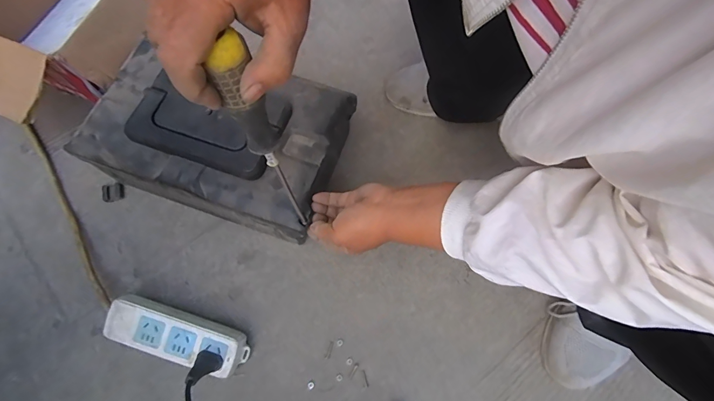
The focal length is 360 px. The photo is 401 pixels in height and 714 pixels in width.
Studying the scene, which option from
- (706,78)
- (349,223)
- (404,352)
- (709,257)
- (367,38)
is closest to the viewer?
(706,78)

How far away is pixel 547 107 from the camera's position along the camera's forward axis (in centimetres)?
20.6

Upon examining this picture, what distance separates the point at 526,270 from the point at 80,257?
565 millimetres

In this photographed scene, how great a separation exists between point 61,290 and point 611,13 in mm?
660

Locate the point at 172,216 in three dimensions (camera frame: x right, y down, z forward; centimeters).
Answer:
(-27.6, 2.4, 53.3)

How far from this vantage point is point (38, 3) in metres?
0.61

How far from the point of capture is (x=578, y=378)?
0.45 m

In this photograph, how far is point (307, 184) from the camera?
1.435ft

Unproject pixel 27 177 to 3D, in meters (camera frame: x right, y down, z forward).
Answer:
(-0.504, -0.035, 0.544)

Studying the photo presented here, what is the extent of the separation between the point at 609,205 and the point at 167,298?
1.706 feet

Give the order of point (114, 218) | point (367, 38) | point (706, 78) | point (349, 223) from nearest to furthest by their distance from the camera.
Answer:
point (706, 78) → point (349, 223) → point (114, 218) → point (367, 38)

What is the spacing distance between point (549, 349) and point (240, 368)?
1.344 ft

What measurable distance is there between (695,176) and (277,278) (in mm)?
454

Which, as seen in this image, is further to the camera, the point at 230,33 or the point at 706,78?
the point at 230,33

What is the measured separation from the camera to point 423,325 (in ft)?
1.62

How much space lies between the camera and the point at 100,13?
49.2 centimetres

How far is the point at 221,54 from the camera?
0.21 metres

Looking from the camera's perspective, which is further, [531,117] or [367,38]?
[367,38]

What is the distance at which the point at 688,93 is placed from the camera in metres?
0.13

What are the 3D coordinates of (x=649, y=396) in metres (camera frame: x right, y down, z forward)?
(0.395, 0.265, 0.481)

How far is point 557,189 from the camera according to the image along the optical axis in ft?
0.82

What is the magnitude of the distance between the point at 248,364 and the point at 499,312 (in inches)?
13.82
